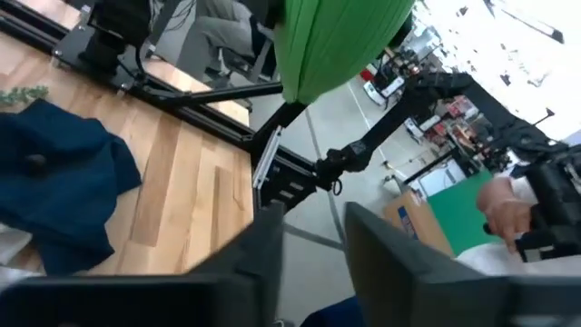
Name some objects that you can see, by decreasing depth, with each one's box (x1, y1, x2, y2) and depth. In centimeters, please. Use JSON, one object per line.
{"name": "cardboard box", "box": [384, 190, 454, 256], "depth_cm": 312.2}
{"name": "green fabric", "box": [428, 171, 498, 255], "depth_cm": 303.5}
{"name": "dark blue cloth", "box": [0, 100, 141, 274], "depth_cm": 38.3}
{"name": "green fabric", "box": [274, 0, 414, 104], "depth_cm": 9.9}

